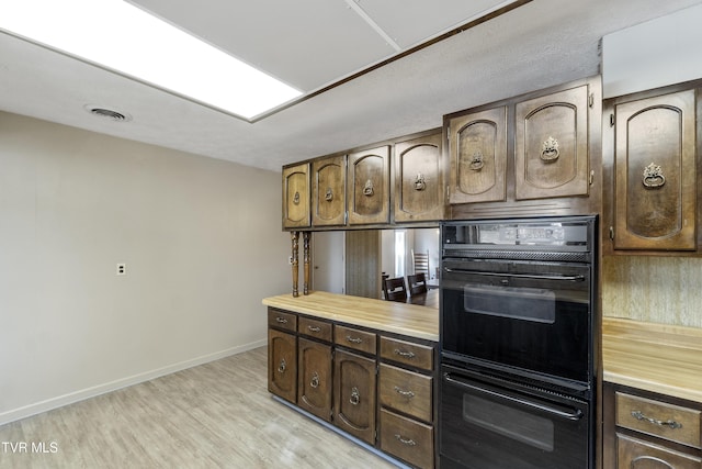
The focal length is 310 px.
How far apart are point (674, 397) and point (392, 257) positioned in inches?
184

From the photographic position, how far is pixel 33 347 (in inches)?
104

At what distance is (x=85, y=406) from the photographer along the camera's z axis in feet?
9.12

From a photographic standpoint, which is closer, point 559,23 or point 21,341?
point 559,23

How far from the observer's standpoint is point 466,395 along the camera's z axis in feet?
5.52

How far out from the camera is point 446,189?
1780 millimetres

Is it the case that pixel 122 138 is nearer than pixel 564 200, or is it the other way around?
pixel 564 200

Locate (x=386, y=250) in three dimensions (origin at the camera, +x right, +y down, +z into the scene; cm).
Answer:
(64, 30, 557)

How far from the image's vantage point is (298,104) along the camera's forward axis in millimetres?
2326

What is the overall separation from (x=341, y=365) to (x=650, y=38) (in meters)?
2.60

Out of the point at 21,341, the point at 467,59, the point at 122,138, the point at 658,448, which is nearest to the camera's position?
the point at 658,448

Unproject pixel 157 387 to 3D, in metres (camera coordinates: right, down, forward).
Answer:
(-1.97, 1.55, 3.16)

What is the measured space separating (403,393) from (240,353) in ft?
9.43

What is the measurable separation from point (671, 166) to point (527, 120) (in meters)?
0.74

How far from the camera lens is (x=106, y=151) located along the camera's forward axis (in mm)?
3053

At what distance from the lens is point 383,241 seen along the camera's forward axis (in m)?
5.46

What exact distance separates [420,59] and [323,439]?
8.73ft

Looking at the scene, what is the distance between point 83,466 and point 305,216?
7.55 ft

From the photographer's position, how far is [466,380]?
1677 mm

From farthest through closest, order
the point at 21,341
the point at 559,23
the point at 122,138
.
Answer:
the point at 122,138, the point at 21,341, the point at 559,23

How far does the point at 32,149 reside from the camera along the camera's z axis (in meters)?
2.63

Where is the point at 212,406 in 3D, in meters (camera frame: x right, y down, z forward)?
(-1.25, 1.55, 2.79)
